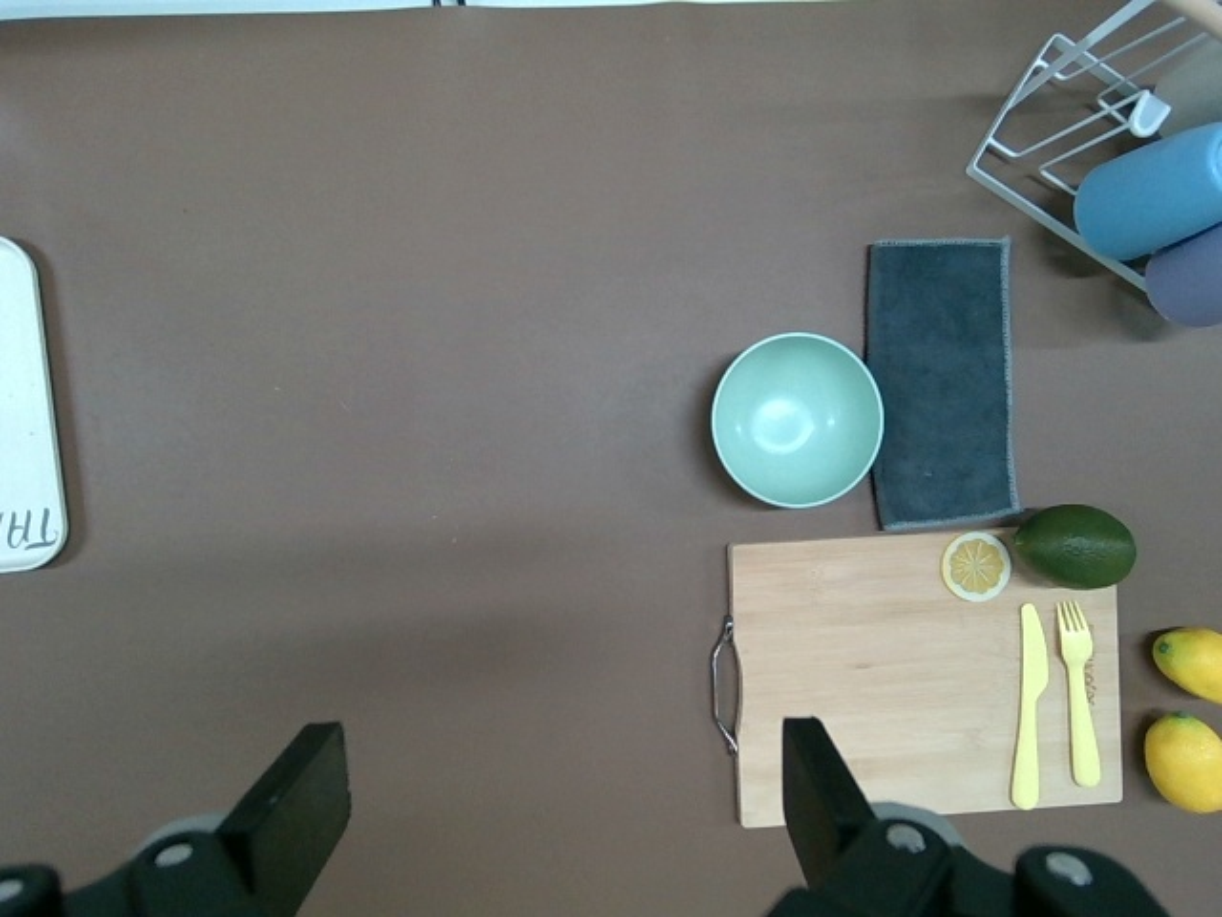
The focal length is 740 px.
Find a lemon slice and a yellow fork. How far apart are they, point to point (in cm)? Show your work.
Lemon slice: pixel (974, 558), depth ~ 61.0 cm
Yellow fork: pixel (1072, 621), depth ~ 61.4 cm
Difference across the image ~ 10.0 cm
Depth difference = 61.4 - 61.0 = 0.4 cm
Straight-line distance = sqrt(difference across the image**2 + depth difference**2) = sqrt(10.0**2 + 0.4**2) = 10.0 cm
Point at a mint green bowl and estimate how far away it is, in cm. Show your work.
Position in the image: (795, 402)
Edge pixels: (798, 333), (798, 507)
Span in the image = 507 - 333 = 174 px
True span ~ 13.5 cm
Depth = focal length * true span / span in the image = 740 * 13.5 / 174 = 57.4 cm
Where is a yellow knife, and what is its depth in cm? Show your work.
Position in the image: (1024, 788)
Edge pixels: (1025, 809), (1035, 608)
Span in the image = sqrt((1035 - 1025)**2 + (809 - 608)**2) = 201 px
True span ~ 16.9 cm
Depth = focal length * true span / span in the image = 740 * 16.9 / 201 = 62.2 cm
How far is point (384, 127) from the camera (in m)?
0.593
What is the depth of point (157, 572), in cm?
59.1
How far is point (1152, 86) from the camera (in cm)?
61.2
